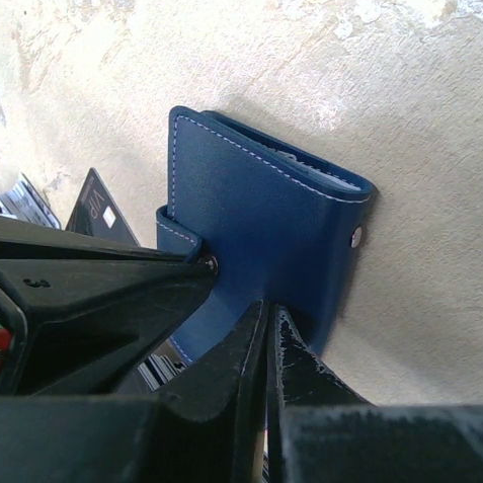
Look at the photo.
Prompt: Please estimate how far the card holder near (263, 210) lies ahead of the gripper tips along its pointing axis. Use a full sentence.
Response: The fingertips would come level with the card holder near (263, 210) after a forward move of 2.0 centimetres.

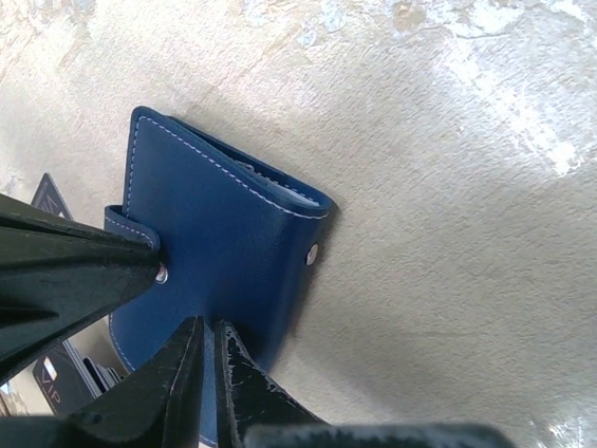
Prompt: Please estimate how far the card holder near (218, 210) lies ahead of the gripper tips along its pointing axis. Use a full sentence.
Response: The fingertips would come level with the card holder near (218, 210) after a forward move of 2.2 centimetres.

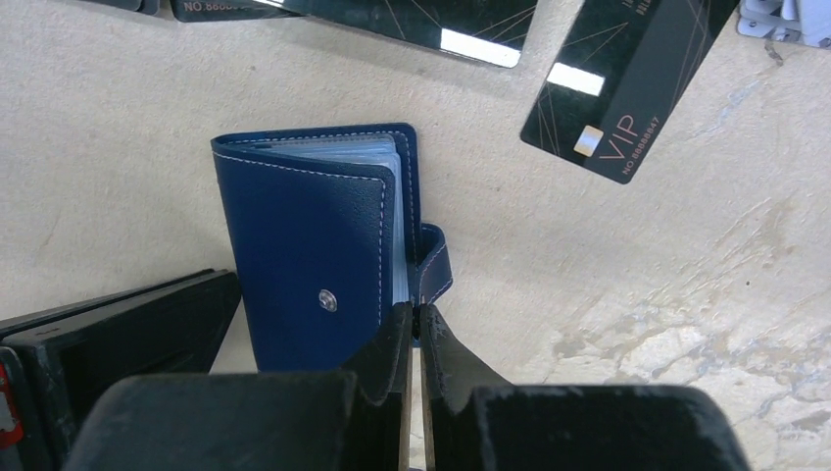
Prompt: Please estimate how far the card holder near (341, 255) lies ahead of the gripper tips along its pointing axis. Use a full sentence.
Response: The fingertips would come level with the card holder near (341, 255) after a forward move of 2.5 centimetres.

